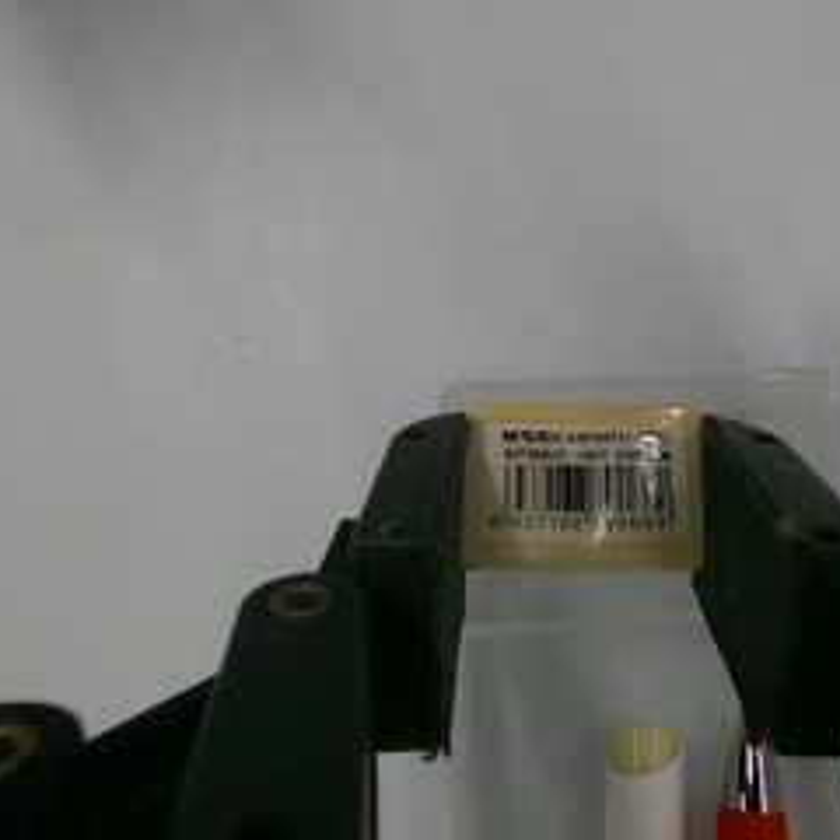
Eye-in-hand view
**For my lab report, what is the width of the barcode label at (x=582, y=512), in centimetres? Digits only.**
1.3

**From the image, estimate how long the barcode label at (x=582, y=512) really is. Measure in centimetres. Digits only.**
2.3

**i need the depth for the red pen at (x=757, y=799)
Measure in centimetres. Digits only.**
12.8

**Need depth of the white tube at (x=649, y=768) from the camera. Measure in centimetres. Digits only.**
12.6

